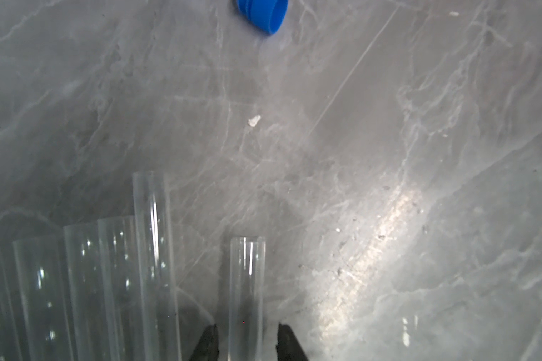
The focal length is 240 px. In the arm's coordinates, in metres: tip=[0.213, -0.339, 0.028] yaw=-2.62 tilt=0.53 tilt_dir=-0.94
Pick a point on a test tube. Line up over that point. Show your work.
Test tube: at (245, 283)
Going straight down, the gripper lands at: (257, 319)
Offset right in the picture ≈ -0.006 m
Offset up in the picture ≈ 0.015 m
Picture right, in the arm's axes = (cos(yaw), sin(yaw)) = (cos(-2.62), sin(-2.62)) = (-0.867, -0.498)
Picture up, in the arm's axes = (-sin(yaw), cos(yaw)) = (0.498, -0.867)
Move = offset right × picture right + offset up × picture up = -0.006 × (-0.867, -0.498) + 0.015 × (0.498, -0.867) = (0.013, -0.010) m
Target = tip + move = (0.213, -0.339) + (0.013, -0.010) = (0.226, -0.349) m
Length of the move = √(0.013² + (-0.010)²) = 0.016 m
Already lined up (within 0.02 m)? 0.016 < 0.02, so yes
